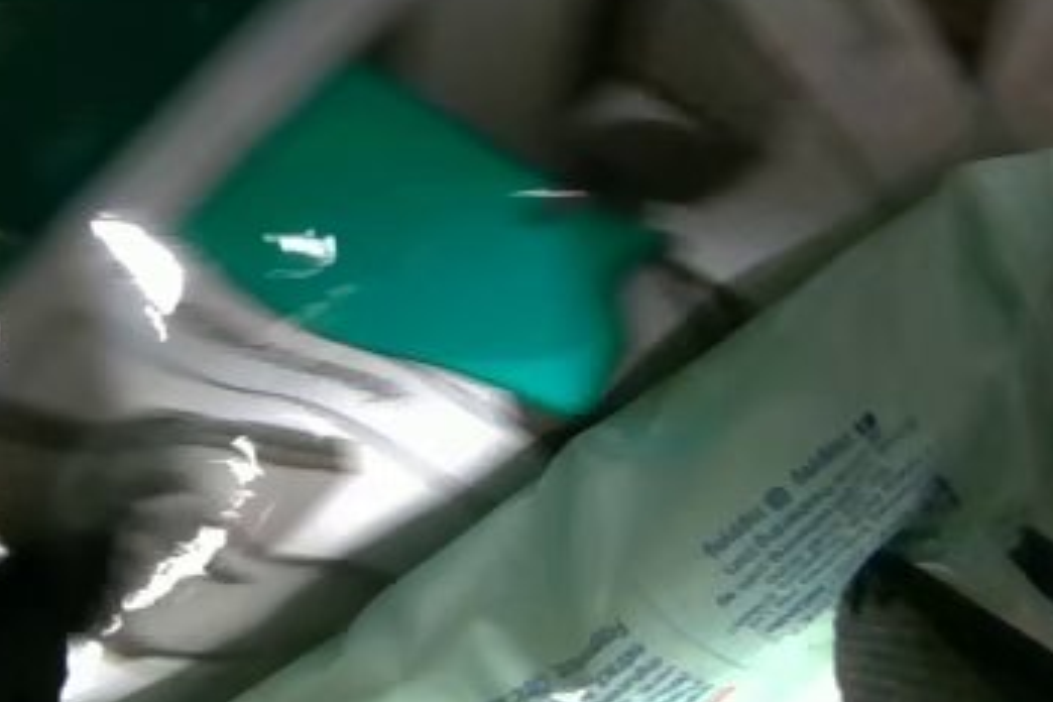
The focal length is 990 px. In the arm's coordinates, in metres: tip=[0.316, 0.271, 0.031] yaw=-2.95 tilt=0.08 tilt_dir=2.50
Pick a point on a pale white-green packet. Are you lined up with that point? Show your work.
Pale white-green packet: at (609, 624)
Spot straight below the gripper: (442, 605)
Gap right in the picture ≈ 0.014 m
Gap up in the picture ≈ 0.008 m
Picture right, in the arm's axes = (cos(yaw), sin(yaw)) = (cos(-2.95), sin(-2.95)) = (-0.982, -0.190)
Picture up, in the arm's axes = (-sin(yaw), cos(yaw)) = (0.190, -0.982)
Move = gap right × picture right + gap up × picture up = 0.014 × (-0.982, -0.190) + 0.008 × (0.190, -0.982) = (-0.012, -0.011) m
New position = tip + move = (0.316, 0.271) + (-0.012, -0.011) = (0.304, 0.260) m
Length of the move = √((-0.012)² + (-0.011)²) = 0.016 m
Lined up (within 0.02 m)? 0.016 < 0.02, so yes
